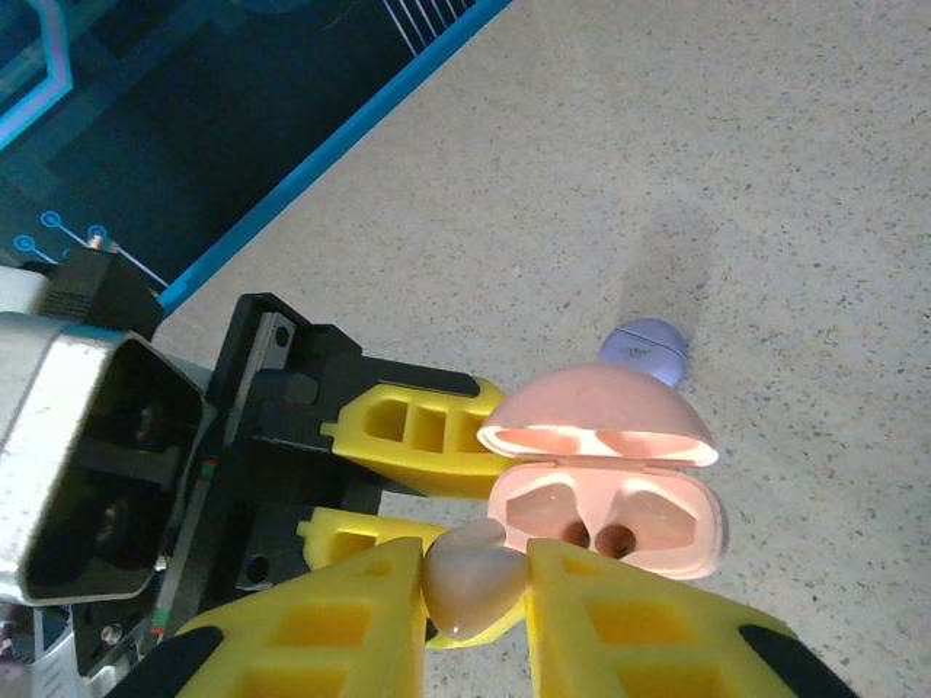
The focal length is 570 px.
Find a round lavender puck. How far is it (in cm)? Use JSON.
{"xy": [646, 349], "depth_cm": 31.7}
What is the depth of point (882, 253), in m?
0.309
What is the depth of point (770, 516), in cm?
26.5
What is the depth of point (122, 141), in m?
0.606
